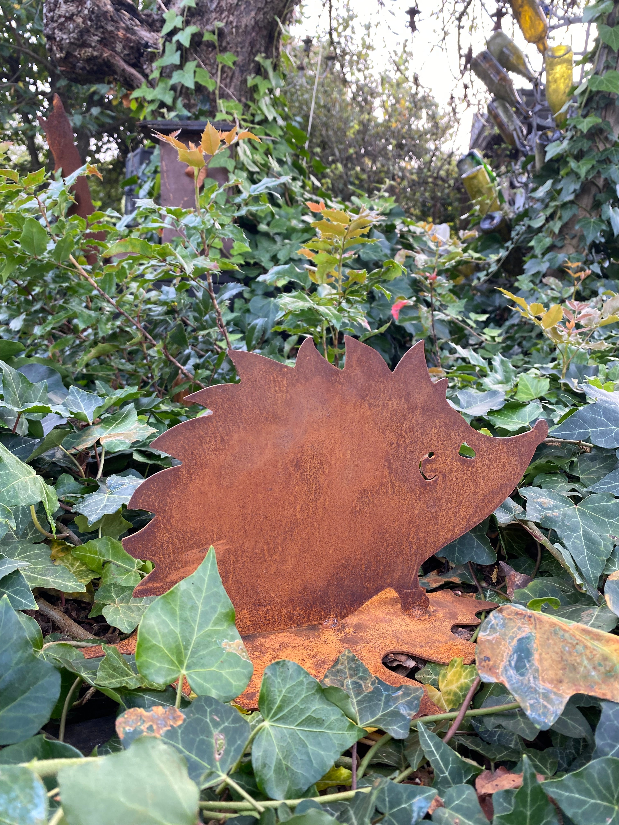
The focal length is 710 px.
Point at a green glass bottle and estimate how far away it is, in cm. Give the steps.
Position in the image: (497, 80)
Opposite edges: (475, 54), (526, 115)
Size in pixels = √((526 - 475)² + (115 - 54)²) = 80 px
Physical size ≈ 21.6 cm
Depth = focal length · physical size / size in pixels = 710 · 21.6 / 80 = 191.7 cm
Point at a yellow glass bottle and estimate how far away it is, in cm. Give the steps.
Position in the image: (558, 79)
Opposite edges: (557, 125), (559, 46)
Size in pixels = √((559 - 557)² + (125 - 46)²) = 79 px
Physical size ≈ 19.7 cm
Depth = focal length · physical size / size in pixels = 710 · 19.7 / 79 = 177.1 cm
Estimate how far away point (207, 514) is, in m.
0.57
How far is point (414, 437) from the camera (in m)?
0.61
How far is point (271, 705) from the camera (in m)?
0.46
